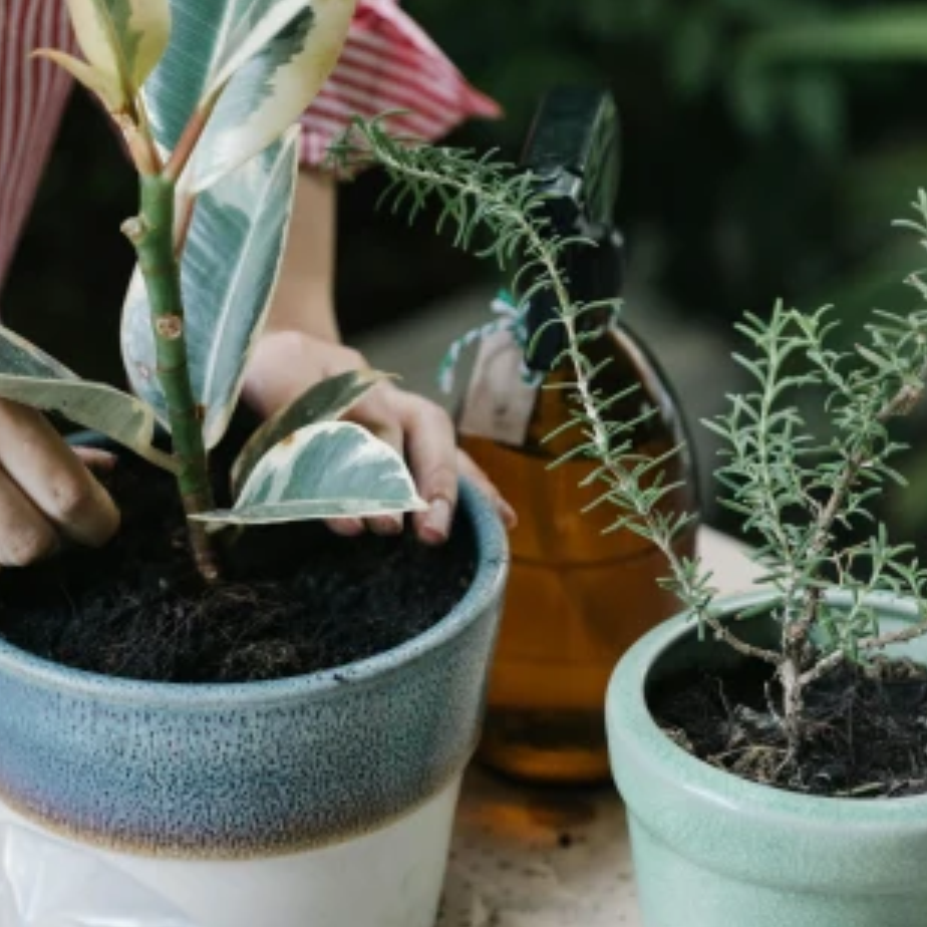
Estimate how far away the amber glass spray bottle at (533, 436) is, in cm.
84.9
